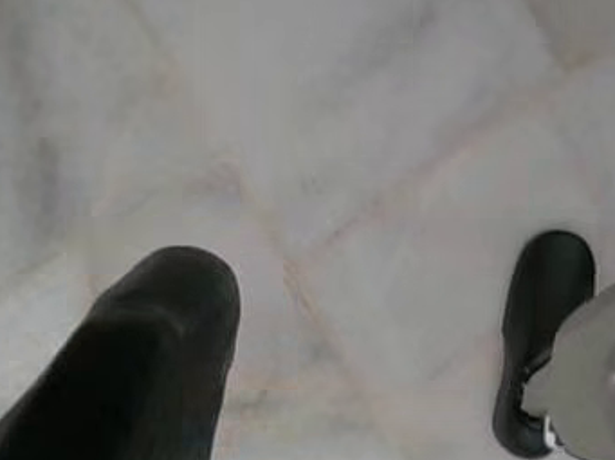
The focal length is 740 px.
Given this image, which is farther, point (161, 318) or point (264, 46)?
point (264, 46)

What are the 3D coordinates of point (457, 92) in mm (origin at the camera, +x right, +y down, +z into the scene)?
(125, -115, 610)

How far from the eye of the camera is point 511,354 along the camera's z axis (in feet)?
1.922

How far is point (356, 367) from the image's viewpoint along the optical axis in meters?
0.624

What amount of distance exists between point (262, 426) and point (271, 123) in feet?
0.841

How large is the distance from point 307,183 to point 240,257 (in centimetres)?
8.4

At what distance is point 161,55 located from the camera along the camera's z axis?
0.647 m

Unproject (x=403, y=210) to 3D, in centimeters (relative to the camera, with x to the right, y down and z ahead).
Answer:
(8.1, -1.7, 61.8)

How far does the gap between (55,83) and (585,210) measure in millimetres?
459

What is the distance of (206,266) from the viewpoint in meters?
0.098

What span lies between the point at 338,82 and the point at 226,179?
12.5cm

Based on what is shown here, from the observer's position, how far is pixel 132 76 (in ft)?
2.137

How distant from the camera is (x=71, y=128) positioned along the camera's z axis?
66.1 centimetres

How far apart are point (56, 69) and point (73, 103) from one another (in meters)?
0.032

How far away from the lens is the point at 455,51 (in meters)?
0.610

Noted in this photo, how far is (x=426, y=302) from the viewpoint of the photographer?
615mm

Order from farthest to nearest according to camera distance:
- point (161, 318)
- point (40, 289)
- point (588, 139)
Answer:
point (40, 289) → point (588, 139) → point (161, 318)

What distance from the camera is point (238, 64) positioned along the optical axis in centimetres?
63.7

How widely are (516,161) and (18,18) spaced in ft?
1.428

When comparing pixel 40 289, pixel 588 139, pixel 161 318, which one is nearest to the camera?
pixel 161 318

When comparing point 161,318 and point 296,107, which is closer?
point 161,318

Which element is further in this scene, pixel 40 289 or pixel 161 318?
pixel 40 289

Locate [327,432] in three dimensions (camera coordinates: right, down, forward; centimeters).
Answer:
(1.8, 17.1, 62.8)
